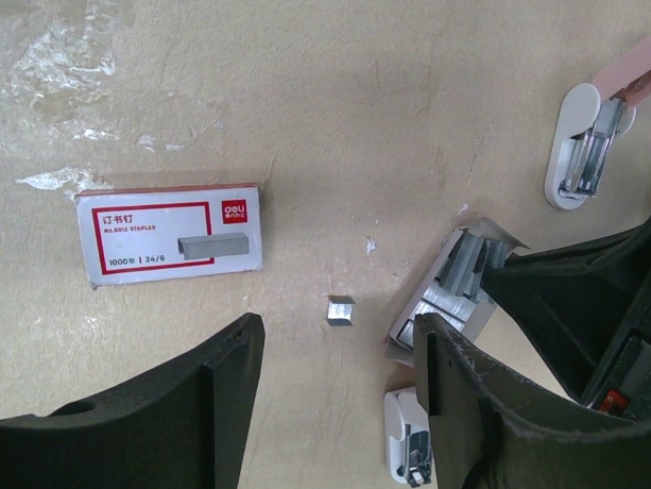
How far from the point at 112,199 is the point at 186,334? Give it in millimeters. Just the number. 71
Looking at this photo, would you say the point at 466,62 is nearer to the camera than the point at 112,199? No
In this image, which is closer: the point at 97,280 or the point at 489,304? point at 97,280
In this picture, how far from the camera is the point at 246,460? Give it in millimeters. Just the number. 244
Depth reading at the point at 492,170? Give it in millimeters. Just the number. 237
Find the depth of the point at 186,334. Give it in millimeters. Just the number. 219
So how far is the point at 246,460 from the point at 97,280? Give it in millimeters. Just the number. 124
